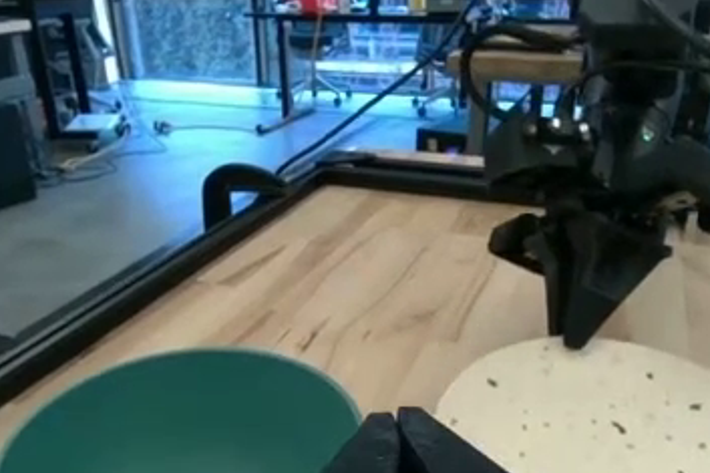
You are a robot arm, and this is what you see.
Q: In a horizontally flipped print of this photo, which half, left or right, should you tell a friend to check for the part of the teal bowl at pixel (171, 455)?
a. right
b. left
A: a
Q: Mirror this picture across its vertical midline: is the teal bowl at pixel (171, 455) now left or right of centre?
a. right
b. left
A: a
